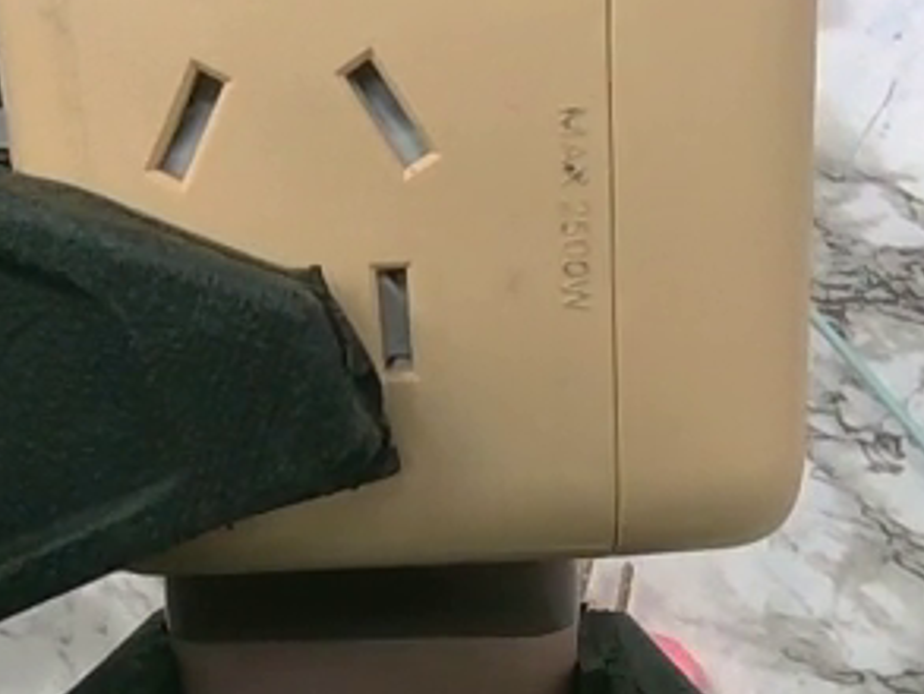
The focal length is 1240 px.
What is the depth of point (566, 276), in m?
0.091
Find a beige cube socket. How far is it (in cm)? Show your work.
Pixel: (458, 45)
Edge pixels: (106, 195), (808, 151)
Apparent size = √((808 - 106)² + (195 - 151)²) = 703 px
True size ≈ 5.1 cm
Distance = focal length · true size / apparent size = 1240 · 5.1 / 703 = 9.0 cm
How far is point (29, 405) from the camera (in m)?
0.081
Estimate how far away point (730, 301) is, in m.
0.091
